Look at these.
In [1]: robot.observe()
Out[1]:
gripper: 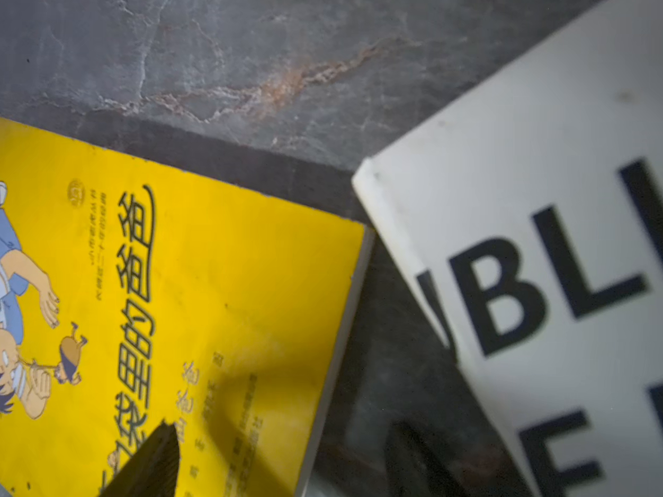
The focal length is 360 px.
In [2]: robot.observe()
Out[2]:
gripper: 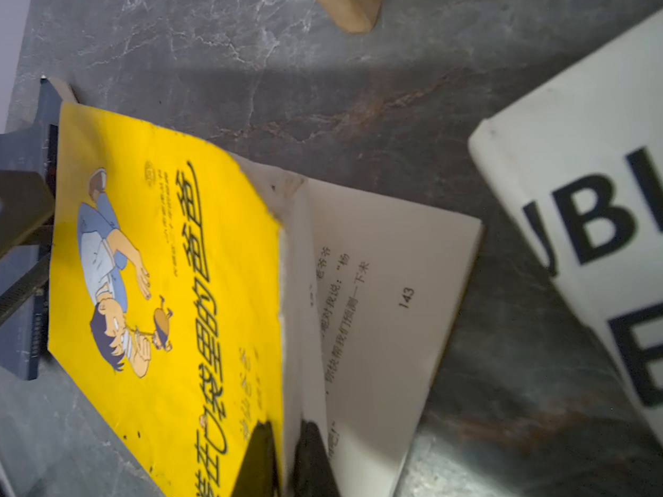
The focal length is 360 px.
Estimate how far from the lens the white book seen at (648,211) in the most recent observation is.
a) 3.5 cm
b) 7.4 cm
b) 7.4 cm
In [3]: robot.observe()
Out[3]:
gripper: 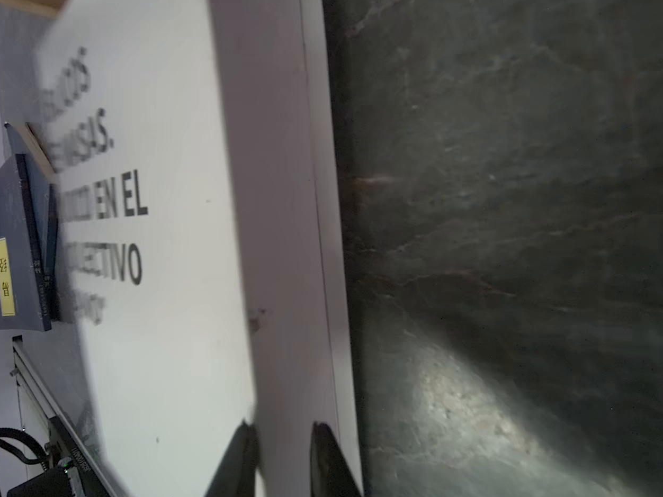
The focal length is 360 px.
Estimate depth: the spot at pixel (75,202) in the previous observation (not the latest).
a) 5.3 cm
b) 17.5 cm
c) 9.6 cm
b) 17.5 cm
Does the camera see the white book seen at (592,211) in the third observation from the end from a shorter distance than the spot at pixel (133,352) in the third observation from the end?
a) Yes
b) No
a) Yes
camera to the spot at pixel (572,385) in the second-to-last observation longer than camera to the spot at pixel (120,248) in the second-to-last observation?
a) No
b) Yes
a) No
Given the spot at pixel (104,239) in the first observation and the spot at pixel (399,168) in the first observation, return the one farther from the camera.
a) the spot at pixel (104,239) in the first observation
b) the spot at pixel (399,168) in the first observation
a) the spot at pixel (104,239) in the first observation
